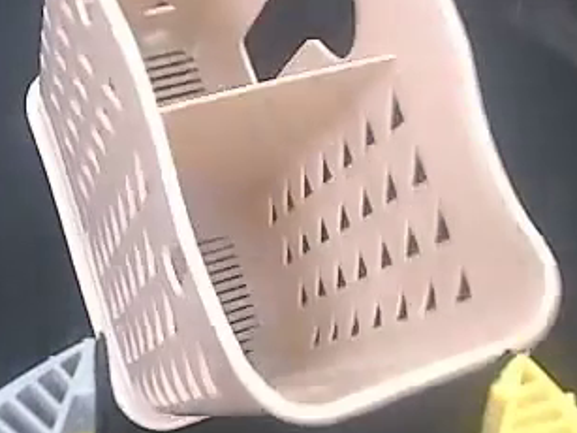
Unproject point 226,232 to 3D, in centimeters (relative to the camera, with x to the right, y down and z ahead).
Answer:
(-2.4, 0.6, 32.9)

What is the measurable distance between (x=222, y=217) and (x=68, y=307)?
68 millimetres

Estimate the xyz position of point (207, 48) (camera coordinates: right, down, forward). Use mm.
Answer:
(-33, -69, 348)

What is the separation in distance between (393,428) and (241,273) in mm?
82

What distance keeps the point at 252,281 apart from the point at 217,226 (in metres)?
0.025

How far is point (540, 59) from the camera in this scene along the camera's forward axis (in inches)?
15.48

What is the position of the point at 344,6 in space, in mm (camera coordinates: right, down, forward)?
(24, -90, 373)

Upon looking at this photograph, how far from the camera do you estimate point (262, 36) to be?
1.175 feet

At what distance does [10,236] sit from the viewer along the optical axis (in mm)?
306

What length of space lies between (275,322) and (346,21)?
5.36 inches

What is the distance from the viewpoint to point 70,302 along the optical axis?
306mm

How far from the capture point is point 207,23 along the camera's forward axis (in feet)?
1.117

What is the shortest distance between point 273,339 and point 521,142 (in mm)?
143

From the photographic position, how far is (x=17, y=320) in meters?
0.299

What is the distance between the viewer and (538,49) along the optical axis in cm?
39.4

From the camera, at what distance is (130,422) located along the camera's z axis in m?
0.302

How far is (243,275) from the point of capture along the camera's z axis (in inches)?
12.96
